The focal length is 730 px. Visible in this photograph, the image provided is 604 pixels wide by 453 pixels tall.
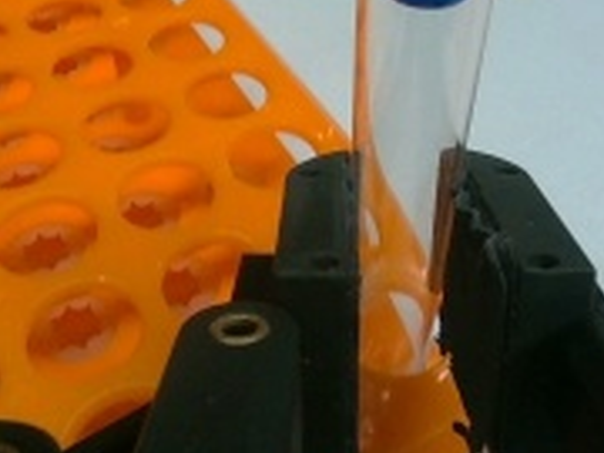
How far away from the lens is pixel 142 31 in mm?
174

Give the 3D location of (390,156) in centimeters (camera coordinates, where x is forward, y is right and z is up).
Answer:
(7.4, 0.9, 0.7)

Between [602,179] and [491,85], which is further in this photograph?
[491,85]

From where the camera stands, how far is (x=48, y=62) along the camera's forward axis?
0.17 metres

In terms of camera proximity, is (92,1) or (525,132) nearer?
(92,1)

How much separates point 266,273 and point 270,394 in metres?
0.02

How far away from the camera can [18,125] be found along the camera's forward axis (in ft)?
0.49

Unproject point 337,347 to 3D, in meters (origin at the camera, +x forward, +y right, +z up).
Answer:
(0.080, 0.004, -0.013)

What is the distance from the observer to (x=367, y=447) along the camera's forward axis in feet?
0.35

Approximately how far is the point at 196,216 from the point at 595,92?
0.17 meters

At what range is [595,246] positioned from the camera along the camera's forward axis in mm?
197

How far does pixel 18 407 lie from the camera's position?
0.11 meters

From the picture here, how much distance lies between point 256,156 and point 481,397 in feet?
0.26

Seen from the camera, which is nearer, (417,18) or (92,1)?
(417,18)

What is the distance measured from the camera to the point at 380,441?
0.345 ft

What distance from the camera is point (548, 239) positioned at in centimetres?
8.0

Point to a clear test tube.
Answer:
(424, 105)
